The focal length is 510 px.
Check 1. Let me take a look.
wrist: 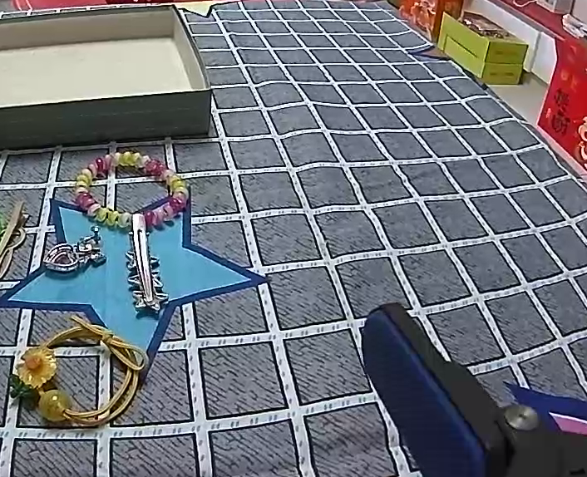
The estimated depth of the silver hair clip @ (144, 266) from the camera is 0.253 m.
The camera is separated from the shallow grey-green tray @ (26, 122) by 0.308 m.
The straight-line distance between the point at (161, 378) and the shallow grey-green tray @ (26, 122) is 0.211 m.
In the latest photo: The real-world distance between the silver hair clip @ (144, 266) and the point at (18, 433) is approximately 0.107 m.
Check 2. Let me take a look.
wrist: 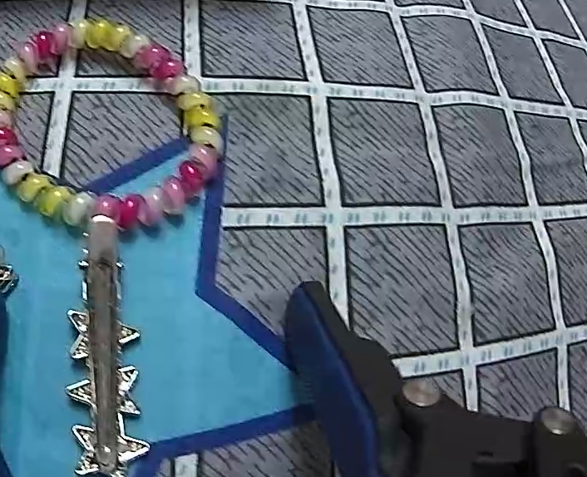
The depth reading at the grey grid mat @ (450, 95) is 0.175 m.
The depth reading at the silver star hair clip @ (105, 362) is 0.110 m.
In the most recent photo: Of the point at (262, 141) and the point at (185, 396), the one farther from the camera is the point at (262, 141).
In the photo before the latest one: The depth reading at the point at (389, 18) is 0.627 m.
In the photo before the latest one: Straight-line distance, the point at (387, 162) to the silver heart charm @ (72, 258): 0.226 m.
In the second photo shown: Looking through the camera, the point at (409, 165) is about 0.159 m away.
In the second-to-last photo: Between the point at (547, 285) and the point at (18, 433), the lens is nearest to the point at (18, 433).
